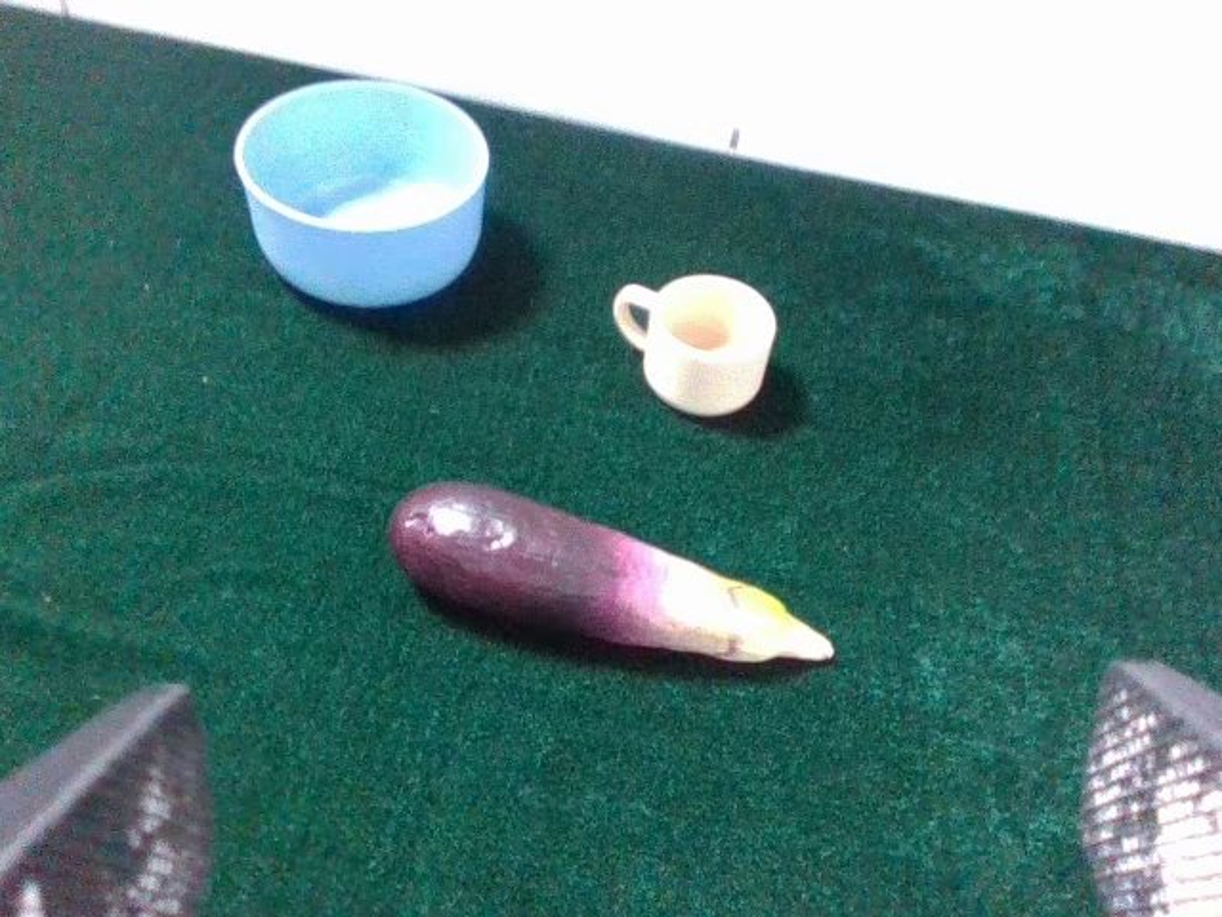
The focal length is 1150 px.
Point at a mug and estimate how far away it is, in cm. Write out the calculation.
Position in the image: (707, 339)
Edges: (695, 276), (695, 413)
Size in the image = 413 − 276 = 137 px
Actual size ≈ 6.3 cm
Distance from the camera = focal length × actual size / size in the image = 1150 × 6.3 / 137 = 52.9 cm
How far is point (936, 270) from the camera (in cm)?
62.0
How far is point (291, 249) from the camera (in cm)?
53.2
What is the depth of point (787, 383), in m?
0.552
